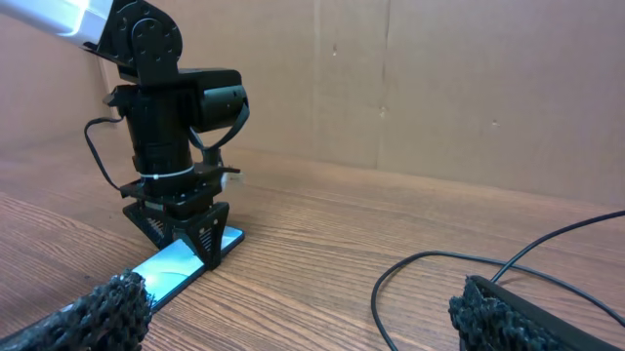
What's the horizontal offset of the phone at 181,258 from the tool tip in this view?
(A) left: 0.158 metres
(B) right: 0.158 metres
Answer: A
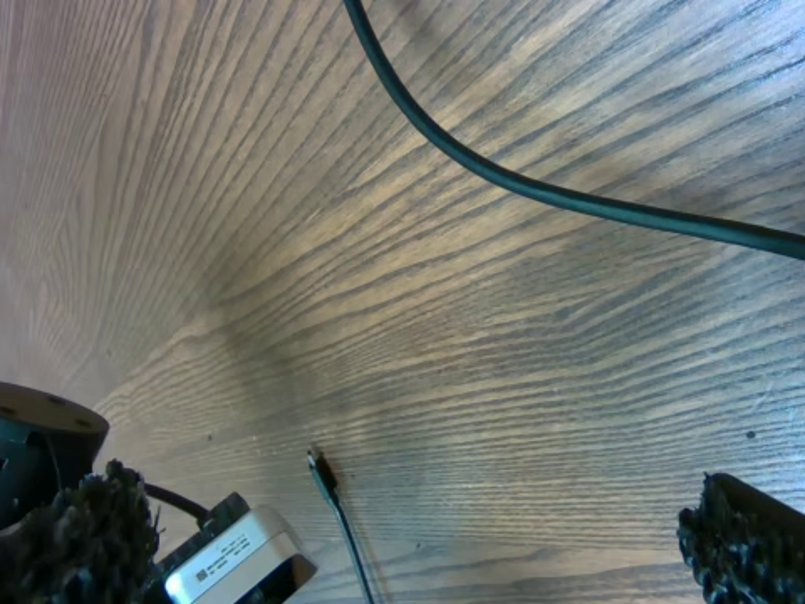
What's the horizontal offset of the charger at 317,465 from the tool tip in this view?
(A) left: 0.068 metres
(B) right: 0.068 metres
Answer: A
